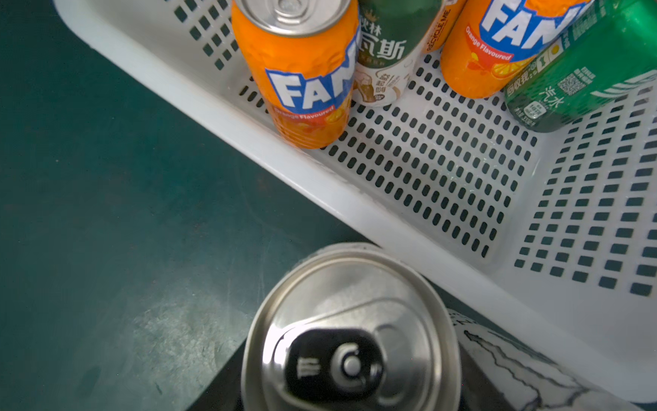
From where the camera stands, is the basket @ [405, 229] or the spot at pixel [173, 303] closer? The basket @ [405, 229].
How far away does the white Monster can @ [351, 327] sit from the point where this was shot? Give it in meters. Depth: 0.064 m.
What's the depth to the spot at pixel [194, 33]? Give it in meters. Approximately 0.183 m.
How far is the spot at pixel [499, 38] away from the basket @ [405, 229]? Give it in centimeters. Best guess: 15.0 cm.
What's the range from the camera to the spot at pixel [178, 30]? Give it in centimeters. Roughly 17.1 cm from the viewpoint.
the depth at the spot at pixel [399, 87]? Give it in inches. About 7.9 in.
